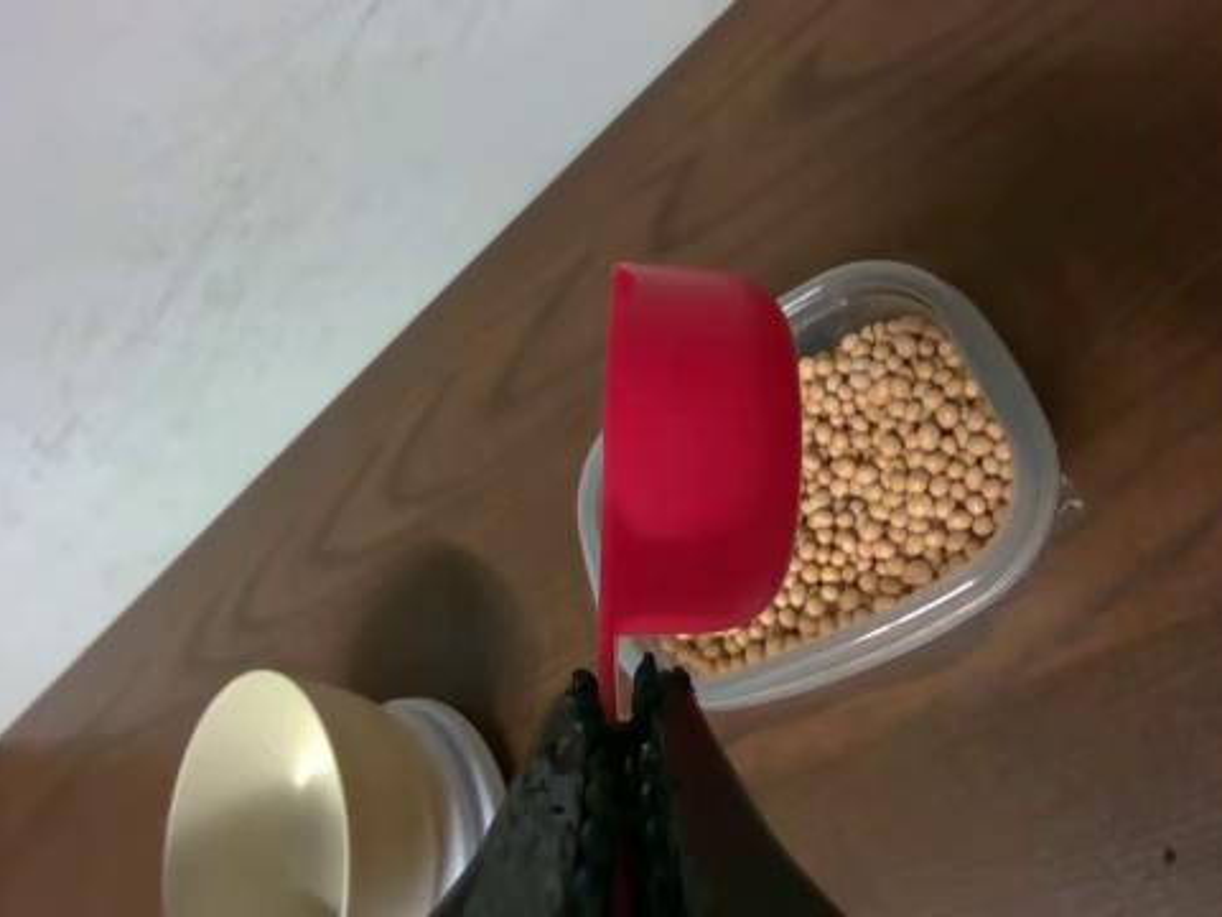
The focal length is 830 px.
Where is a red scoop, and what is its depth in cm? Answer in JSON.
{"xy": [696, 485], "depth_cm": 9.1}
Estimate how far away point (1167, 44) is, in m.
0.284
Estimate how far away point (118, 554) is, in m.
0.707
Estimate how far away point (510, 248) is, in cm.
50.4
